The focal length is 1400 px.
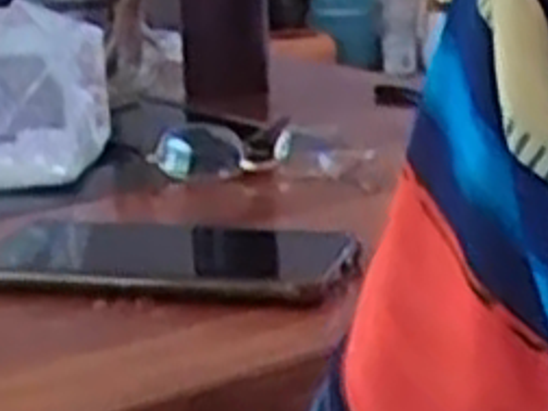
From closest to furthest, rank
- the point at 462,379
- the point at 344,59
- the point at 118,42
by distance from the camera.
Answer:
the point at 462,379, the point at 118,42, the point at 344,59

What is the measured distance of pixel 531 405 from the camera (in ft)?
0.97

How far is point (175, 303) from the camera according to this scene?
562 mm

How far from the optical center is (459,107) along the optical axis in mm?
315

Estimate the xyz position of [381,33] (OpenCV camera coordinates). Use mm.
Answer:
(174, -278, 2253)

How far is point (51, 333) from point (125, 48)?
19.77 inches

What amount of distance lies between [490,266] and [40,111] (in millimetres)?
521

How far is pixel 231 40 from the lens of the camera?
1077 mm

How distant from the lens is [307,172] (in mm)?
807

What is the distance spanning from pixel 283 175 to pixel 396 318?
48.9 centimetres

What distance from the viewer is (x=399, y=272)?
1.035 feet

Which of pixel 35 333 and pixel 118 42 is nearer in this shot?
pixel 35 333

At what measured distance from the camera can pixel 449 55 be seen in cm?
32.5

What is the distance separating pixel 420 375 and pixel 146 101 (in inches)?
29.95

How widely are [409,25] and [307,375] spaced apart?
1794 mm

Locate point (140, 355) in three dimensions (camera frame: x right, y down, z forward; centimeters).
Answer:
(-4.8, 5.4, 50.4)

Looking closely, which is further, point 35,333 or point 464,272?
point 35,333

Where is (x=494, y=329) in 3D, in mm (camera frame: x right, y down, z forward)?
(47, 26, 296)

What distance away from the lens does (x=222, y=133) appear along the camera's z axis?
84.2cm

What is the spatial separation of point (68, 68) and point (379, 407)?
1.807ft

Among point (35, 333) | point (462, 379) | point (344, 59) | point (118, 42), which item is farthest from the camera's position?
point (344, 59)

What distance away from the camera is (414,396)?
0.31 meters
